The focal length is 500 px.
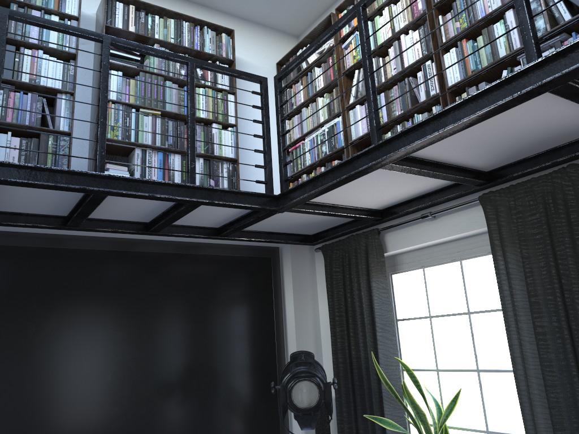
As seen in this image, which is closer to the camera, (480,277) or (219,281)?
(480,277)

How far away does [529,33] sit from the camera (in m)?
1.81

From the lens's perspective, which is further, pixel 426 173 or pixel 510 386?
pixel 510 386

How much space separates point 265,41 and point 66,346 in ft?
10.1

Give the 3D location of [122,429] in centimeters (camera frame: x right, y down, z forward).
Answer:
(-109, 152, 327)

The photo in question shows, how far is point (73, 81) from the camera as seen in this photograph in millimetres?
3326

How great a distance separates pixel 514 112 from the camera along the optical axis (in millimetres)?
2123

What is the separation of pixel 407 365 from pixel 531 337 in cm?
93

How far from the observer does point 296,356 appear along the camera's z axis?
10.4 feet

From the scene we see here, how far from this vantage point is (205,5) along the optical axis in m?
4.42

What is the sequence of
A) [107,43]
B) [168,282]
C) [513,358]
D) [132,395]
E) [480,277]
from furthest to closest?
[168,282] → [132,395] → [480,277] → [107,43] → [513,358]

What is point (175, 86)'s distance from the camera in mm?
3722

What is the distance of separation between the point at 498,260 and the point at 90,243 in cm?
263

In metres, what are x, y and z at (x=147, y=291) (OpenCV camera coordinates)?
(-1.02, 0.68, 3.60)

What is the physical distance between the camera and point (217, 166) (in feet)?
12.3

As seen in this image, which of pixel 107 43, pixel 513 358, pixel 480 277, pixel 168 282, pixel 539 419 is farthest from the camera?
pixel 168 282

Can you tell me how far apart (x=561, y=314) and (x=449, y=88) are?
136cm

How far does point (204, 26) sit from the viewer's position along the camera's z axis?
13.4 ft

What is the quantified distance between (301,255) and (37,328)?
2.05 meters

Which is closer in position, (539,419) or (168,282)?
(539,419)

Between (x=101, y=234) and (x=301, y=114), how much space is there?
1.89 m

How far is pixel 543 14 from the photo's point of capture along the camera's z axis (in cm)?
249

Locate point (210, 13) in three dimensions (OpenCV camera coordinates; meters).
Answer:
(-0.70, -1.62, 4.44)
